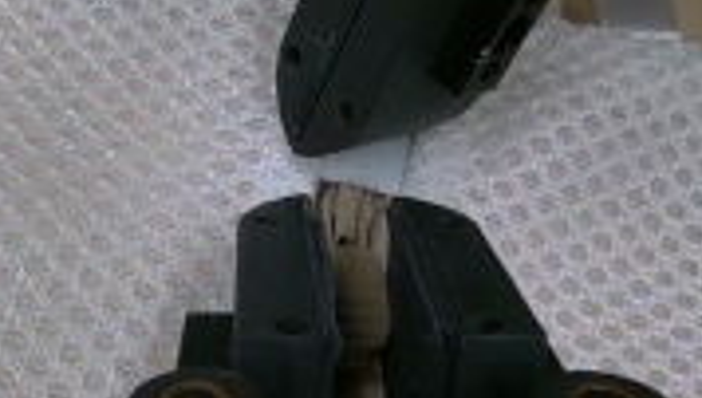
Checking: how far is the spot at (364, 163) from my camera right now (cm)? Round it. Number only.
12
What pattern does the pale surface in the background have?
It is covered in a repeating pattern of small, rounded spots.
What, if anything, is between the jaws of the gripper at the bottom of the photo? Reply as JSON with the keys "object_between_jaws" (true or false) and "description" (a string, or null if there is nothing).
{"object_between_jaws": true, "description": "a narrow brown object with dark streaks near its top end"}
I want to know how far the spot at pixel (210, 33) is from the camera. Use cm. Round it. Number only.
13
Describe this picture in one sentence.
A dark two-jawed gripper has a narrow brown object between its jaws, with another dark, angular device just beyond it, over a pale textured surface.
